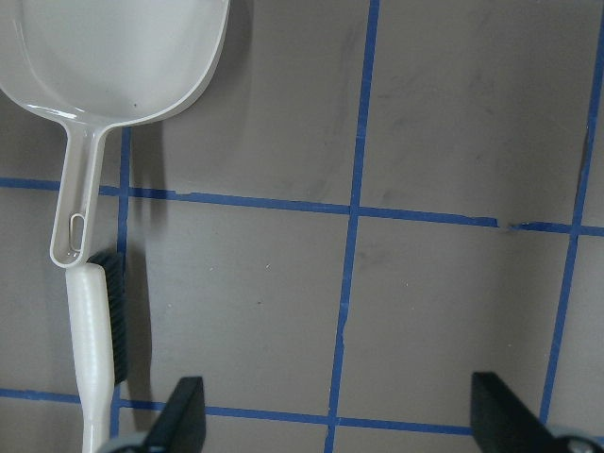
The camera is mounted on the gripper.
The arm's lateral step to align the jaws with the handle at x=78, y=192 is 219 millimetres to the left.
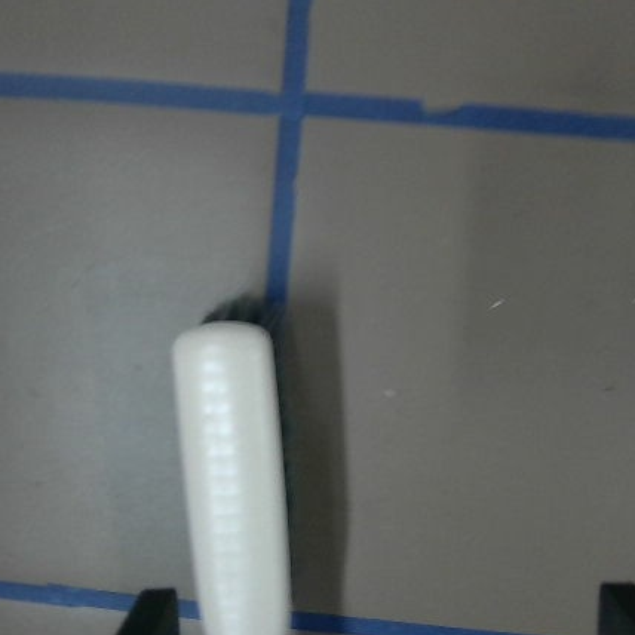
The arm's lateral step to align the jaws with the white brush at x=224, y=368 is 54 millimetres to the left.
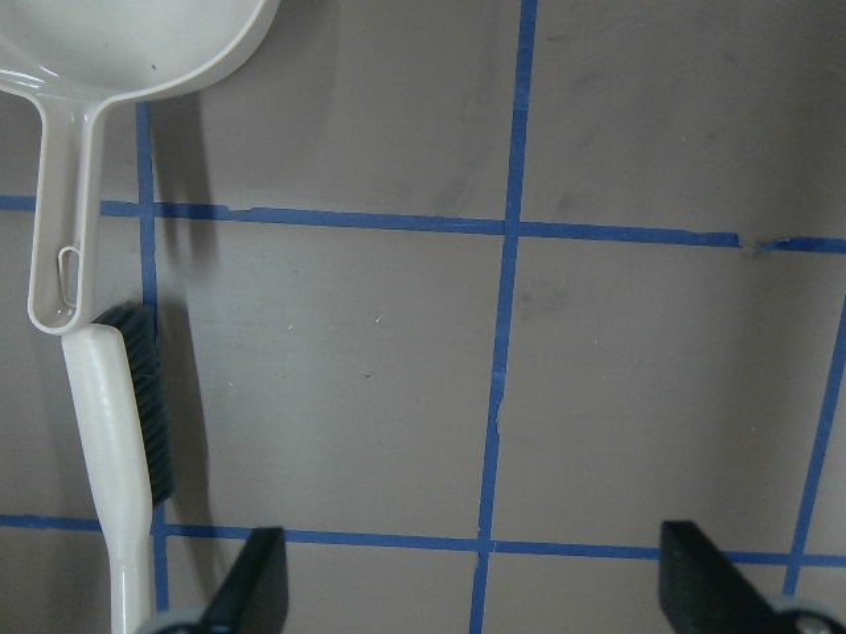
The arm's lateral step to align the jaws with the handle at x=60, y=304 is 220 millimetres to the left.
